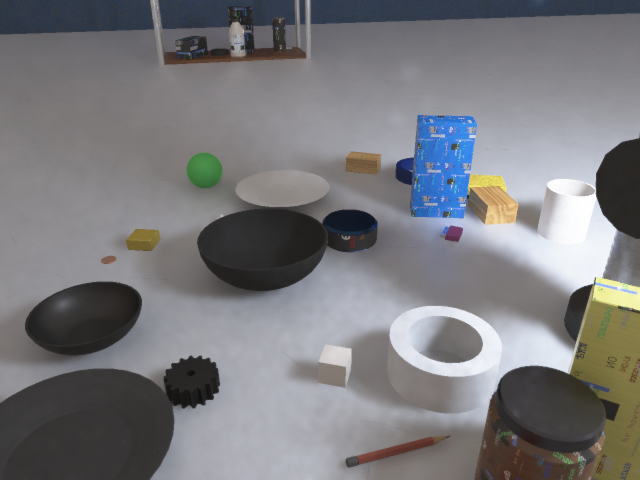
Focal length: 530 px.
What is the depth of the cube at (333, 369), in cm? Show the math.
Actual size: about 3.9 cm
Endpoints: (331, 384), (338, 347)
Size in the image = sqrt((338 - 331)^2 + (384 - 347)^2) = 38 px
Depth = focal length * actual size / size in the image = 530 * 3.9 / 38 = 54.4 cm
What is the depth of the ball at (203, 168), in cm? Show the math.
Actual size: about 6.5 cm
Endpoints: (196, 154), (212, 186)
Size in the image = sqrt((212 - 196)^2 + (186 - 154)^2) = 36 px
Depth = focal length * actual size / size in the image = 530 * 6.5 / 36 = 95.7 cm
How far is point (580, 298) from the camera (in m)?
0.633
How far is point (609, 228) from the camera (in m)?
0.866
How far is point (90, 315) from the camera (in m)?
0.656
